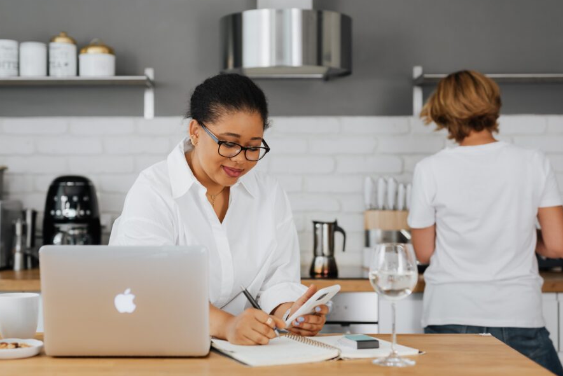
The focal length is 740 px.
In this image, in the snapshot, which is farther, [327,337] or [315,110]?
[315,110]

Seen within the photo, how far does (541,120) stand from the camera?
3451mm

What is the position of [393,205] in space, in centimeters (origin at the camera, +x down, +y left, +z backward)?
(8, -50, -329)

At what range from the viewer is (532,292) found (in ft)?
7.86

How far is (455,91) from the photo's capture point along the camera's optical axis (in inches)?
97.2

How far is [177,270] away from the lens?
55.9 inches

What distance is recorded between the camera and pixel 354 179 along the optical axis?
11.4 feet

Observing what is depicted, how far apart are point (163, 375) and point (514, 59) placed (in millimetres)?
2670

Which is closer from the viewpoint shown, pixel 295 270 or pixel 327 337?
pixel 327 337

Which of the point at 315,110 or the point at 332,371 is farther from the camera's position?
the point at 315,110

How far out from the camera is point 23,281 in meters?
2.76

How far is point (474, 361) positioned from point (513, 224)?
0.99 metres

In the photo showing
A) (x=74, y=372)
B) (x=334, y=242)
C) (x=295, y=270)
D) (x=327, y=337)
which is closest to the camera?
(x=74, y=372)

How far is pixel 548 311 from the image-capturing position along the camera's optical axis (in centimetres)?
280

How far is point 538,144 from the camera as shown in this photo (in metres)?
3.45

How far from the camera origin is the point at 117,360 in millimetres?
1442

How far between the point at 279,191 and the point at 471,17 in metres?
1.79

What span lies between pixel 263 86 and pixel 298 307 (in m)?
1.95

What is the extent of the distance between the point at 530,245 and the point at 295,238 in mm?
821

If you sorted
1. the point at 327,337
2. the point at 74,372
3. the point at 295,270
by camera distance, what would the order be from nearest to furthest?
the point at 74,372
the point at 327,337
the point at 295,270

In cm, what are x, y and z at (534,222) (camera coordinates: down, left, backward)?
(11, -82, -242)

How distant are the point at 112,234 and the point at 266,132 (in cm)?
144

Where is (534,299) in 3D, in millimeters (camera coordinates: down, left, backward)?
(359, -816, -2402)
